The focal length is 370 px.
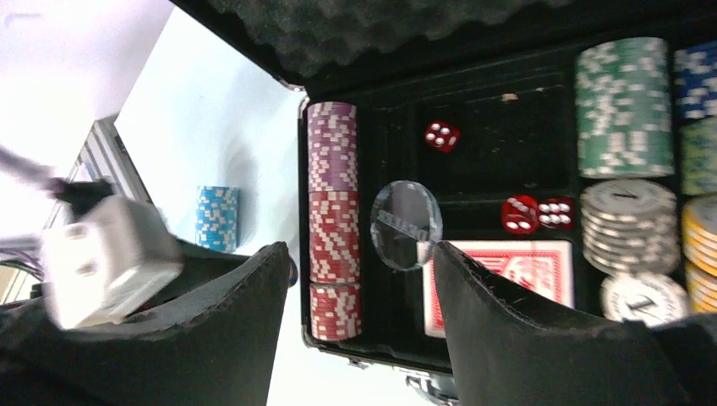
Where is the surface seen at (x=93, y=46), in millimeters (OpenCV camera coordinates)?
(-359, -210, 482)

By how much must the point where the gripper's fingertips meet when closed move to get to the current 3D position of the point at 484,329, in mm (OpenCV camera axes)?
(30, 12, -64)

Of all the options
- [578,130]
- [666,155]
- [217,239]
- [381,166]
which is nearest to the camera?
[666,155]

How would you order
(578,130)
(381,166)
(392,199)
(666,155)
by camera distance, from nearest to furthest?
(666,155) → (578,130) → (392,199) → (381,166)

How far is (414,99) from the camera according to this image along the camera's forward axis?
260 millimetres

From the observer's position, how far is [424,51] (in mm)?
239

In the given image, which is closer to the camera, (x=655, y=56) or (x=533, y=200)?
(x=655, y=56)

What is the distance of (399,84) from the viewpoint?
0.814 ft

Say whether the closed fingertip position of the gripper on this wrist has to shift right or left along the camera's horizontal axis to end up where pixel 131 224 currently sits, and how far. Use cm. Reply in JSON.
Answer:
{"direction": "left", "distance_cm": 9.9}

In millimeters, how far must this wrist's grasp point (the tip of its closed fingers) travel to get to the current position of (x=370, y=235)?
132

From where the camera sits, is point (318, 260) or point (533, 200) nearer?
point (533, 200)

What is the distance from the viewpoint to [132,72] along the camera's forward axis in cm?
53.7

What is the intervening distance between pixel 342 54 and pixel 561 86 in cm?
14.9

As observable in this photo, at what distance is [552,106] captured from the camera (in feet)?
0.759

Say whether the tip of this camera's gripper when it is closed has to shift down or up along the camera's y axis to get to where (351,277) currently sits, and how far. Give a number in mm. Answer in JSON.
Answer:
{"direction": "down", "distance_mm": 37}

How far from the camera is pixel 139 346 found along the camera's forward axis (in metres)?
0.051

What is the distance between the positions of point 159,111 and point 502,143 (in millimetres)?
430

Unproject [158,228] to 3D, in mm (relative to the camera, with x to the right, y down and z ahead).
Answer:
(-96, 12, 171)

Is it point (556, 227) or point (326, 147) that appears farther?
point (326, 147)

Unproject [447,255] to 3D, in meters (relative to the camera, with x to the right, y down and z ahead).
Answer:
(0.029, 0.017, 0.122)

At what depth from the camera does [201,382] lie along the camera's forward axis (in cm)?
7.0

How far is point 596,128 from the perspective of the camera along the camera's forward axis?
18.8 cm

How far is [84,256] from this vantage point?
5.84 inches

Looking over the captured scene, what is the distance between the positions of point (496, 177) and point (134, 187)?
473 millimetres

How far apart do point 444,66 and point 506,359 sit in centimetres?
20.5

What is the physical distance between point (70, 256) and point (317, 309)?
160 millimetres

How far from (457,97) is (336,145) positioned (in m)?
0.093
